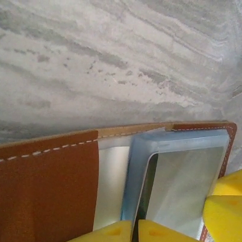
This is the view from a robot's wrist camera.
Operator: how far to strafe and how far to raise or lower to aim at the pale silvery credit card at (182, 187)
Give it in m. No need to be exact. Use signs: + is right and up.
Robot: 0.02, 0.01
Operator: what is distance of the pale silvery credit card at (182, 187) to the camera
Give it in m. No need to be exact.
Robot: 0.10
